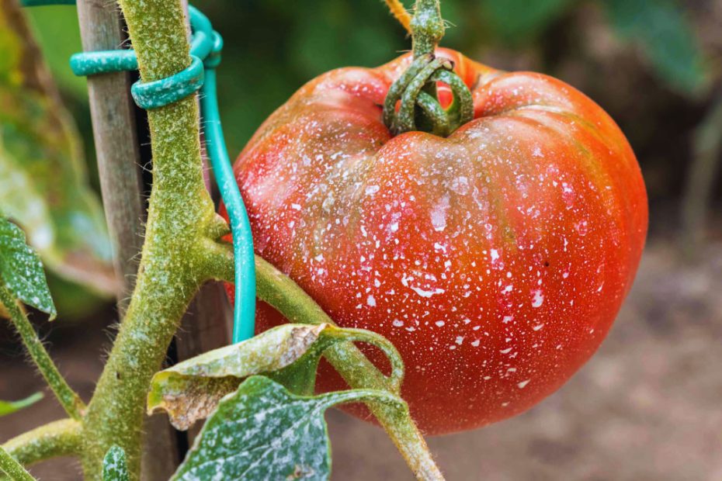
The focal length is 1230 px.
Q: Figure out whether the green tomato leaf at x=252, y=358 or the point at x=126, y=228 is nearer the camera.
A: green tomato leaf at x=252, y=358
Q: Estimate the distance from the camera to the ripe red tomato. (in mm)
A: 267
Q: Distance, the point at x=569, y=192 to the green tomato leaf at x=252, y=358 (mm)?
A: 84
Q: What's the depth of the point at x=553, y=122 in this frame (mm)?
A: 290
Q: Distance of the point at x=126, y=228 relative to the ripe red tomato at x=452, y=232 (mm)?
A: 94
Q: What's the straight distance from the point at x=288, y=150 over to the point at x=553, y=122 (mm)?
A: 62
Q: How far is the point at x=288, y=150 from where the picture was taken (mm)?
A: 291
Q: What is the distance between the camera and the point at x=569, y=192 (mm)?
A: 276
